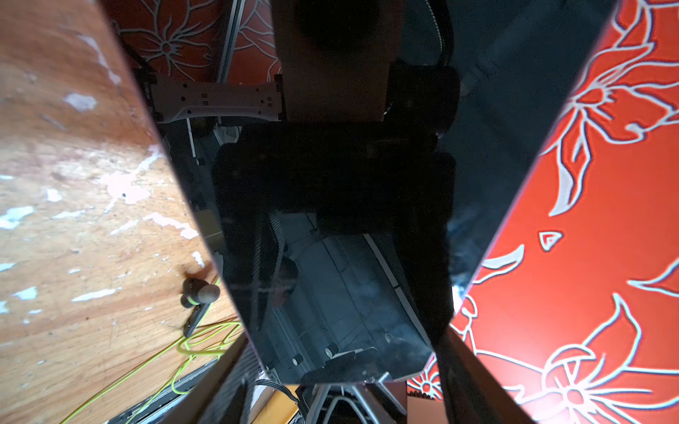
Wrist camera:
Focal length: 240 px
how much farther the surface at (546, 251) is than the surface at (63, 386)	345 millimeters
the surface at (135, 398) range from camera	190 millimeters
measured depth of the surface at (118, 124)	85 millimeters
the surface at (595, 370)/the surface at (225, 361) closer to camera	the surface at (225, 361)
